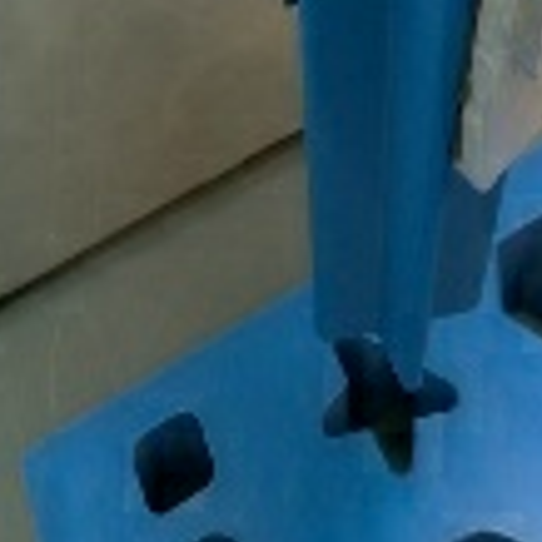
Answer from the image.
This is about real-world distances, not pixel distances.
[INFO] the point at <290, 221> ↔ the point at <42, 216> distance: 108 millimetres
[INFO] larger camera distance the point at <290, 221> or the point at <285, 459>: the point at <290, 221>
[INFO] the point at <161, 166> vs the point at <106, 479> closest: the point at <106, 479>
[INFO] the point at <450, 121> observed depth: 125 millimetres
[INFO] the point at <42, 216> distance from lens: 345 millimetres
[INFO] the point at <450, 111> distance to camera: 123 millimetres
